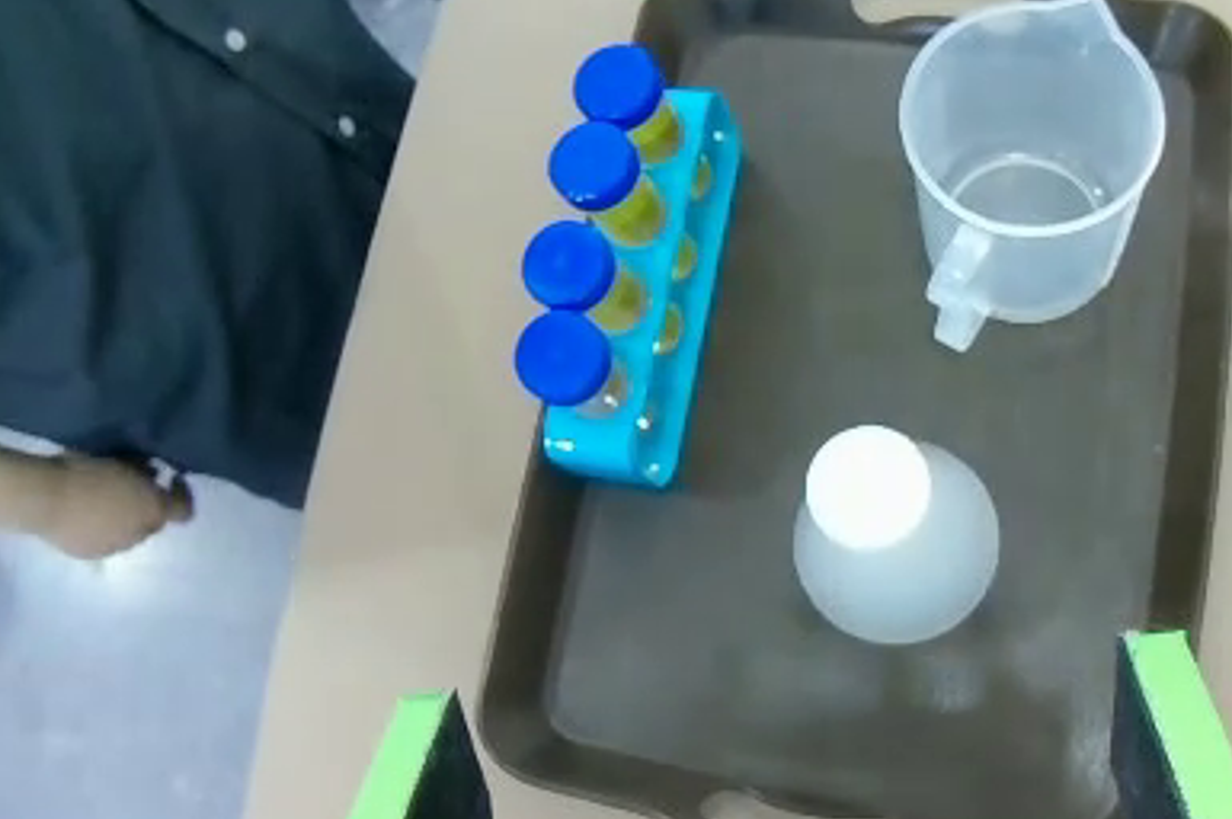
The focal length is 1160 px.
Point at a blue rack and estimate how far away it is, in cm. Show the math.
Position in the image: (632, 443)
Edges: (601, 479), (698, 91)
Apparent size = √((698 - 601)² + (479 - 91)²) = 400 px
True size ≈ 17.3 cm
Depth = focal length · true size / apparent size = 1160 · 17.3 / 400 = 50.2 cm
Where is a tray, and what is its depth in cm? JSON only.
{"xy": [667, 683], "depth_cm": 48.8}
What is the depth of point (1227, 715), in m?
0.43
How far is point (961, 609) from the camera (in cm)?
43.1
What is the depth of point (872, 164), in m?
0.53
